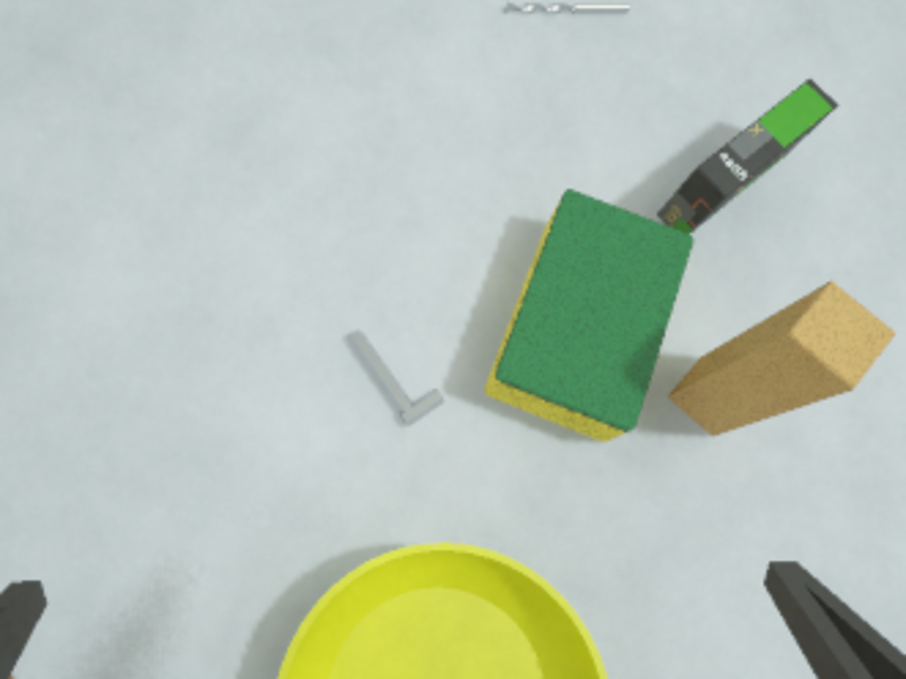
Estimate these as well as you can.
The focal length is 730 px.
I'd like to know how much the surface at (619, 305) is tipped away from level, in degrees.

~0°

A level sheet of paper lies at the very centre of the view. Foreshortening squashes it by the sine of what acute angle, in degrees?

~73°

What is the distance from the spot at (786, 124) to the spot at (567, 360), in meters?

~0.16 metres

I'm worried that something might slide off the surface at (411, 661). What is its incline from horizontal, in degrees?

~0°

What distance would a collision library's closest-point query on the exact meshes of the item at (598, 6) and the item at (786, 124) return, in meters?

~0.10 metres

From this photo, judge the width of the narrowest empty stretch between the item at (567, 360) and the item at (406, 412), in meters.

~0.02 metres

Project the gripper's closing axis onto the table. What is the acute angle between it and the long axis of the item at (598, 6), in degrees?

~1°

